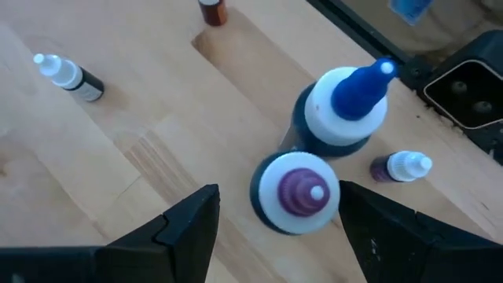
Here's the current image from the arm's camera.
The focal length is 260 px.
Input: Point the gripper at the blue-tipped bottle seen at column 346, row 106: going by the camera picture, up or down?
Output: up
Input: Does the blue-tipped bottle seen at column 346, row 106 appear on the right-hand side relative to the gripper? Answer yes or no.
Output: yes
